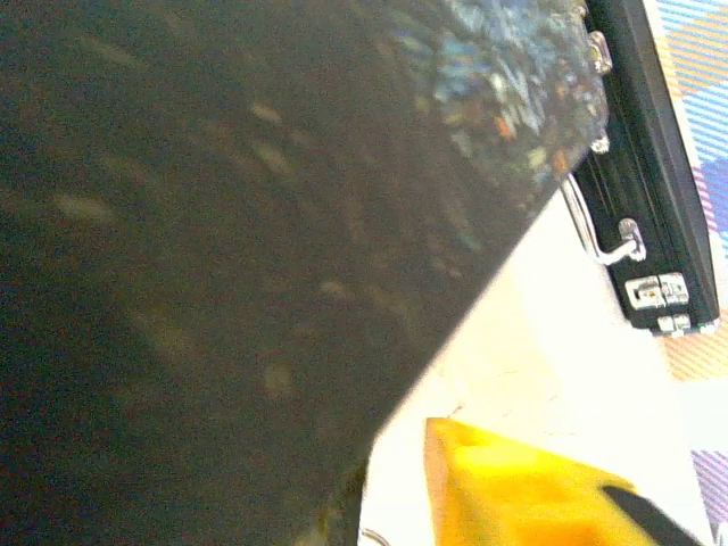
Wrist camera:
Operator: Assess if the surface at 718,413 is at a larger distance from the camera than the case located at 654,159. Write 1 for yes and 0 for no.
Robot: 1
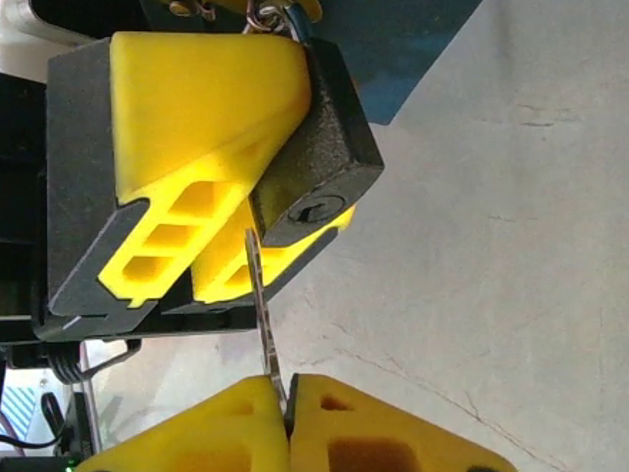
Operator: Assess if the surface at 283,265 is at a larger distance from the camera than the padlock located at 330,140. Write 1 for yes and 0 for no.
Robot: 1
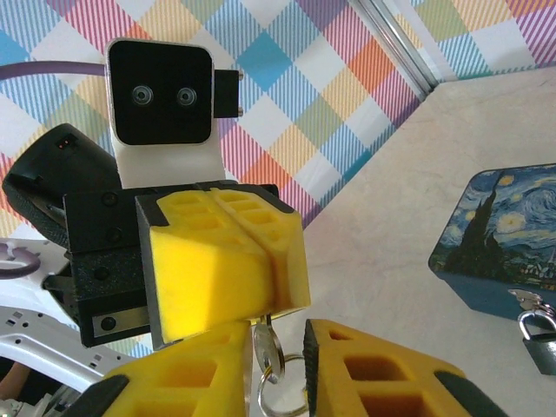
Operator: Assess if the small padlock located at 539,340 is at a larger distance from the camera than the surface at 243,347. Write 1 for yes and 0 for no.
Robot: 1
